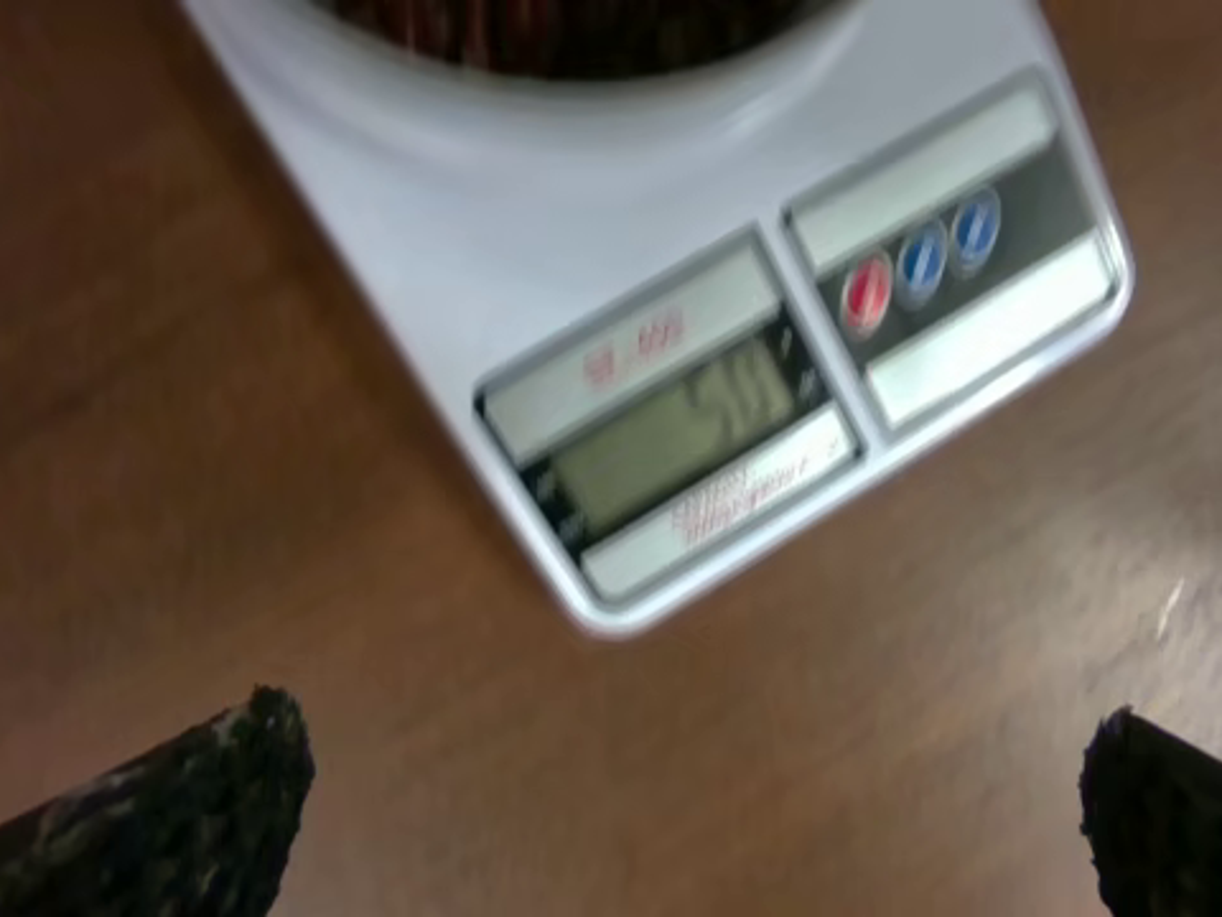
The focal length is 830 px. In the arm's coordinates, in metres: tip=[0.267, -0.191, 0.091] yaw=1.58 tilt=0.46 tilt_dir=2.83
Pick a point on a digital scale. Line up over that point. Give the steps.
Digital scale: at (724, 271)
Where the gripper would land: (646, 610)
Gap right in the image ~ 0.015 m
Gap up in the image ~ 0.072 m
Image right, in the arm's axes = (cos(yaw), sin(yaw)) = (cos(1.58), sin(1.58)) = (-0.009, 1.000)
Image up, in the arm's axes = (-sin(yaw), cos(yaw)) = (-1.000, -0.009)
Move = gap right * image right + gap up * image up = 0.015 * (-0.009, 1.000) + 0.072 * (-1.000, -0.009) = (-0.072, 0.014) m
New position = tip + move = (0.267, -0.191) + (-0.072, 0.014) = (0.195, -0.177) m
Length of the move = sqrt((-0.072)**2 + 0.014**2) = 0.073 m
Already lined up (within 0.02 m)? 0.073 >= 0.02, so no
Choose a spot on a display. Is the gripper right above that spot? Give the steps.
Display: at (724, 406)
Where the gripper would land: (646, 610)
Gap right in the image ~ 0.015 m
Gap up in the image ~ 0.044 m
Image right, in the arm's axes = (cos(yaw), sin(yaw)) = (cos(1.58), sin(1.58)) = (-0.009, 1.000)
Image up, in the arm's axes = (-sin(yaw), cos(yaw)) = (-1.000, -0.009)
Move = gap right * image right + gap up * image up = 0.015 * (-0.009, 1.000) + 0.044 * (-1.000, -0.009) = (-0.044, 0.015) m
New position = tip + move = (0.267, -0.191) + (-0.044, 0.015) = (0.223, -0.176) m
Length of the move = sqrt((-0.044)**2 + 0.015**2) = 0.046 m
Lined up (within 0.02 m)? 0.046 >= 0.02, so no
